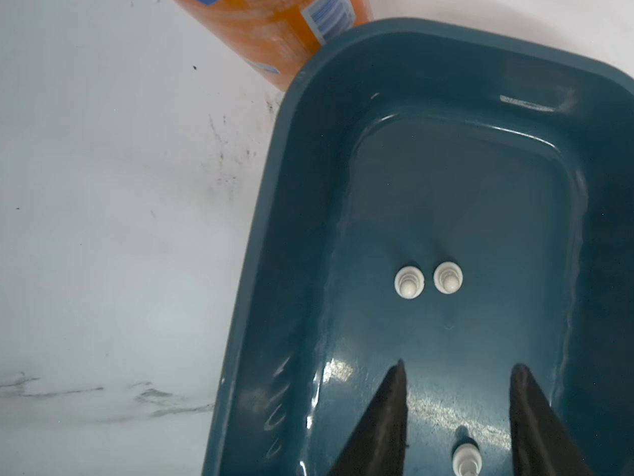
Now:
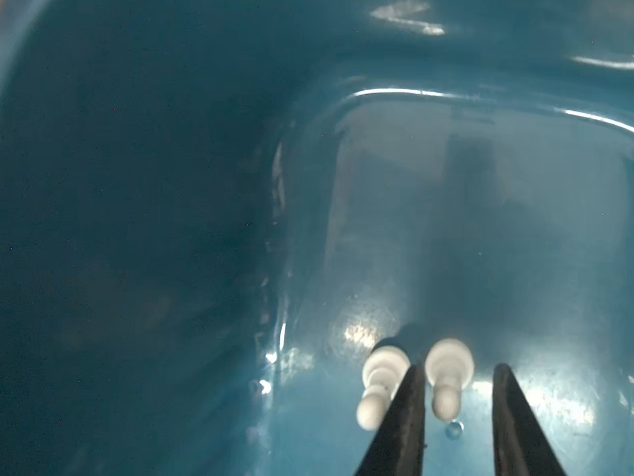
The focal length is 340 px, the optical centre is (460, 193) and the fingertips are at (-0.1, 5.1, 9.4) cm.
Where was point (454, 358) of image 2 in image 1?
[452, 273]
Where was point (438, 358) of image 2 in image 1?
[443, 270]
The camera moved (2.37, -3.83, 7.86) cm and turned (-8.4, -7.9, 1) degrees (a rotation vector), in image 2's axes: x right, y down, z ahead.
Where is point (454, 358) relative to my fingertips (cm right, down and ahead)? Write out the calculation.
In image 1: (452, 273)
Lens distortion: small
Corrected for the turn = (452, 273) rotated by (8.4, 7.9, -1) degrees = (500, 222)
Disparity in y = 222 - 358 = -136 px
Pixels from centre = 222 - 193 = 29 px
Depth = (focal length * move down - pixels from centre * move ahead) / disparity = (340 * (-3.83) - 29 * 7.86) / (-136) = (-1302.2 - 227.94) / (-136) = -1530.14 / (-136) = 11.3 cm
Right of the camera ≈ -0.2 cm
Down from the camera ≈ 5.1 cm
From the fingertips = (right, down, depth) - fingertips = (-0.2, 5.1, 11.3) - (-0.1, 5.1, 9.4) = (-0.1, 0.0, 1.9) cm
Would closing now pinch that exact spot? no
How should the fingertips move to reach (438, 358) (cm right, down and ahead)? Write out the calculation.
In image 1: (443, 270)
Lens distortion: small
Corrected for the turn = (443, 270) rotated by (8.4, 7.9, -1) degrees = (491, 219)
Disparity in y = 219 - 358 = -139 px
Pixels from centre = 219 - 193 = 26 px
Depth = (focal length * move down - pixels from centre * move ahead) / disparity = (340 * (-3.83) - 26 * 7.86) / (-139) = (-1302.2 - 204.36) / (-139) = -1506.56 / (-139) = 10.8 cm
Right of the camera ≈ -0.7 cm
Down from the camera ≈ 4.9 cm
From the fingertips = (right, down, depth) - fingertips = (-0.7, 4.9, 10.8) - (-0.1, 5.1, 9.4) = (-0.6, -0.2, 1.4) cm
Would closing now pinch that exact spot? maybe
